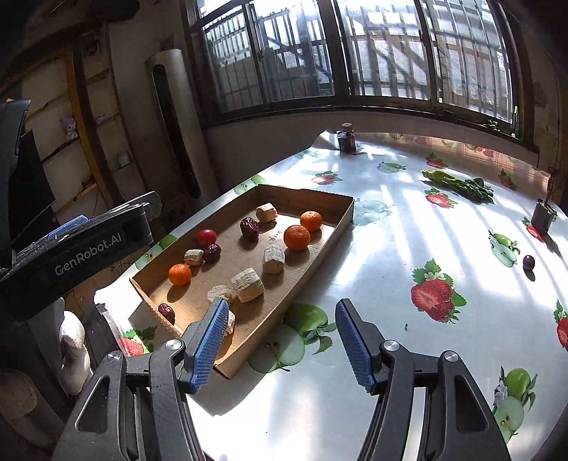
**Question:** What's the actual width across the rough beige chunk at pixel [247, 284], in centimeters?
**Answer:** About 3.0 cm

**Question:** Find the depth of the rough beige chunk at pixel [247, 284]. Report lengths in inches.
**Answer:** About 8.9 in

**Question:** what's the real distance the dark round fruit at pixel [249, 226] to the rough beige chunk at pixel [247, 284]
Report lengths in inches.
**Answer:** About 4.7 in

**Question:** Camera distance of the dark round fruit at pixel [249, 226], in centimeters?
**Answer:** About 32.4 cm

